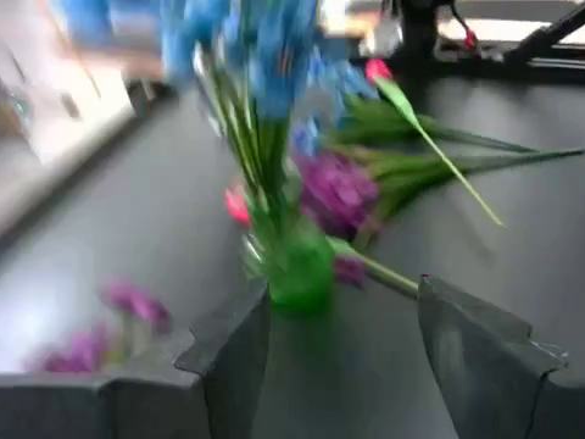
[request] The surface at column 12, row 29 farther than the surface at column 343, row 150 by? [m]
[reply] By about 3.042 meters.
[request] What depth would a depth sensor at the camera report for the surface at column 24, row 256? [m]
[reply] Roughly 0.447 meters.
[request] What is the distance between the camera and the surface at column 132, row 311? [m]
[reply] I'd estimate 0.371 meters.
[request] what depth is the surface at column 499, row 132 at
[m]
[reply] 0.451 meters, roughly.
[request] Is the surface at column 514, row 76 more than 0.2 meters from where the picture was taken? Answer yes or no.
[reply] Yes
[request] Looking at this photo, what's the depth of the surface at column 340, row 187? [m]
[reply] 0.366 meters or so.
